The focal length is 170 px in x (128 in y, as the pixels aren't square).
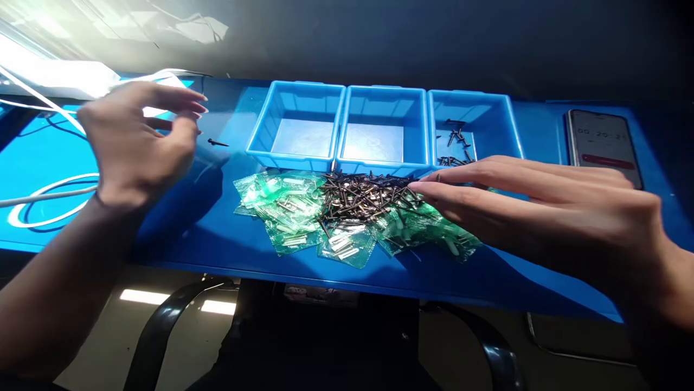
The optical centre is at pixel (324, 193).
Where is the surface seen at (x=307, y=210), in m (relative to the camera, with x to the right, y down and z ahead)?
(-0.020, 0.026, 0.202)

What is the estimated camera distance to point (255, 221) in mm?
208

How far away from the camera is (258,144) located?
0.654 feet

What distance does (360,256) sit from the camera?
19.0 centimetres

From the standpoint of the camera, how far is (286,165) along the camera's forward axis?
22.3 cm

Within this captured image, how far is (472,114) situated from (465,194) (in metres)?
0.231

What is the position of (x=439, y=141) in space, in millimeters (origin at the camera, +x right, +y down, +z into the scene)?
(162, -98, 241)

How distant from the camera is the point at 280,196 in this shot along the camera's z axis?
0.663ft

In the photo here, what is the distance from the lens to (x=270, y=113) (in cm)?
21.3

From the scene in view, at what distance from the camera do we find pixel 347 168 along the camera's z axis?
22.4 cm

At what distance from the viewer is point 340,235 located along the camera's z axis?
196 mm

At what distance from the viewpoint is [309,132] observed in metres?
0.245

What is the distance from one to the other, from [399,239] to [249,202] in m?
0.183

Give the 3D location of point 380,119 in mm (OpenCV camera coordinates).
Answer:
(87, -153, 264)
